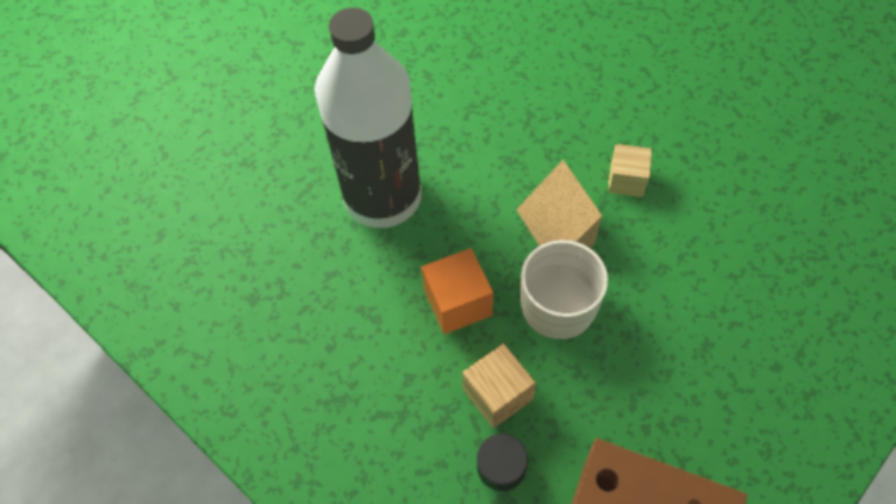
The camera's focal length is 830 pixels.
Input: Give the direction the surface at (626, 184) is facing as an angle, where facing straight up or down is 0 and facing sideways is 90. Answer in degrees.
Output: 90 deg.
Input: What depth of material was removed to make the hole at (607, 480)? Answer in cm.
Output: 2.4 centimeters.
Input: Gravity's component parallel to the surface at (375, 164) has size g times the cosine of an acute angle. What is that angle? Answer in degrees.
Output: 0 deg.
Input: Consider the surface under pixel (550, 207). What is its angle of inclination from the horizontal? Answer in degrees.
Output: 49 deg.
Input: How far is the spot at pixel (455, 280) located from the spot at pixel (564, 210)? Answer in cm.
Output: 11.6 centimeters.
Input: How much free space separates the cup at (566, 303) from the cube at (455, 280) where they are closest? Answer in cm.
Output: 2.3 centimeters.
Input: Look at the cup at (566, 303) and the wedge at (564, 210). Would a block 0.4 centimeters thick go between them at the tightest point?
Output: Yes.
